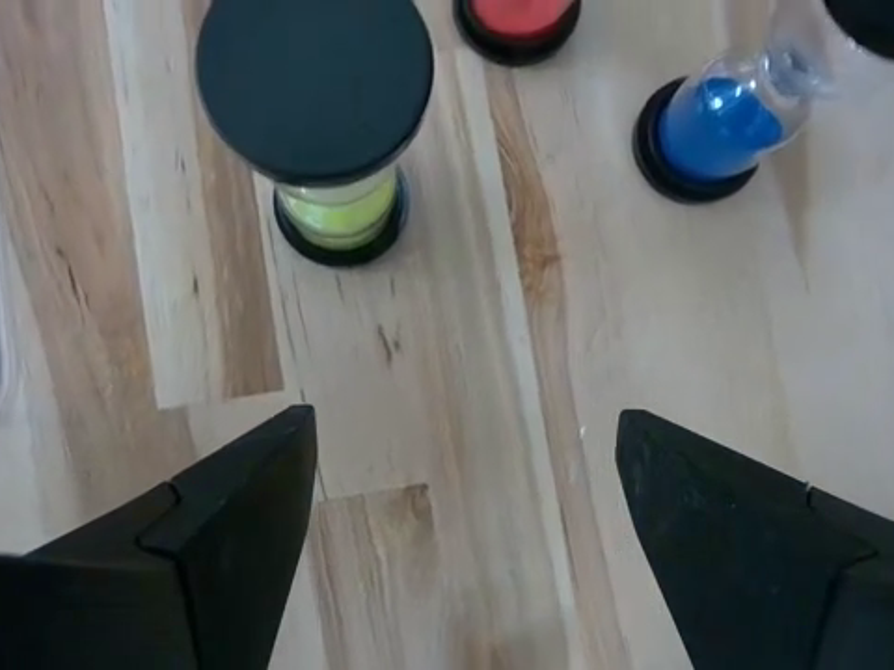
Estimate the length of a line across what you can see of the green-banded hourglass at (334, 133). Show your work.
Actual span: about 3.8 cm
Edges: (216, 133), (416, 133)
Span in the image = 416 - 216 = 200 px
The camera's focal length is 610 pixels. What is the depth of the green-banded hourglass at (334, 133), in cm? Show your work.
Distance from the camera = focal length * actual span / span in the image = 610 * 3.8 / 200 = 11.6 cm
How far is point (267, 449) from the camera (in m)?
0.087
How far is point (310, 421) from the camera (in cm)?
10.2
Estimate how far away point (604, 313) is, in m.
0.216
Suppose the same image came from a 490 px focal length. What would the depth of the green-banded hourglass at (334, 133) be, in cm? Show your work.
Distance from the camera = focal length * actual span / span in the image = 490 * 3.8 / 200 = 9.3 cm
